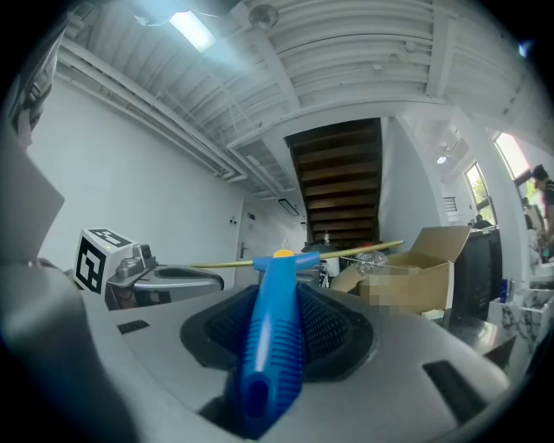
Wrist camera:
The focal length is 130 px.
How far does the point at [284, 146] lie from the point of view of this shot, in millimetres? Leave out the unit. 1701
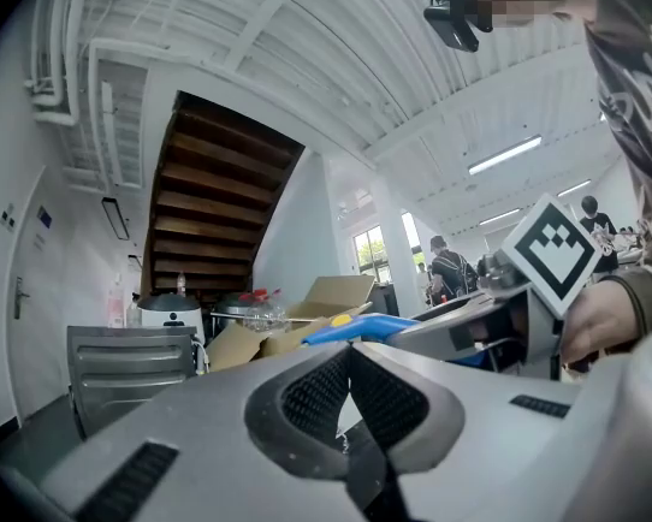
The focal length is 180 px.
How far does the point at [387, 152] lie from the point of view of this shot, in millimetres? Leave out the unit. 1837
